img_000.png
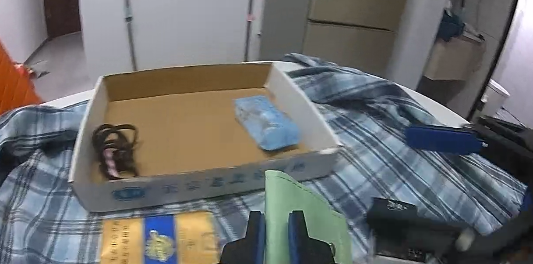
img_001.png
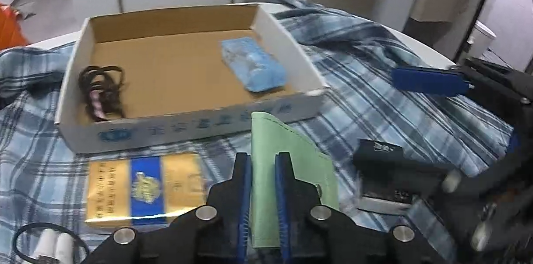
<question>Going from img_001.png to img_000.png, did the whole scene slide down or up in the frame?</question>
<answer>down</answer>
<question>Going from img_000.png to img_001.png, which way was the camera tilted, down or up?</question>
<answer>down</answer>
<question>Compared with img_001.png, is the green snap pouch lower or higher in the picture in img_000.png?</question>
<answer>lower</answer>
